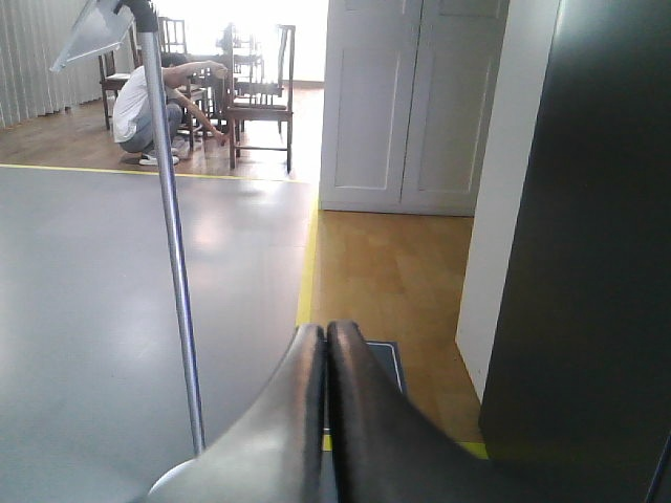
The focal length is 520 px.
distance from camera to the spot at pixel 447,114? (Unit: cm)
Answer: Around 278.2 centimetres.
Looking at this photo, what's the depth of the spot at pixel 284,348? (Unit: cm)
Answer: About 173.0 centimetres.
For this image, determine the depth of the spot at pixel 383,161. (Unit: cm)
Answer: Depth: 290.2 centimetres.
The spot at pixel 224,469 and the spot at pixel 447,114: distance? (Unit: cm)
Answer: Looks like 288.0 centimetres.
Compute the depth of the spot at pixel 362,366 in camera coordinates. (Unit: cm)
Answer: 9.4 centimetres or so.
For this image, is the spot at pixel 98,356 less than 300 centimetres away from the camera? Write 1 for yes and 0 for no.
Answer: 1
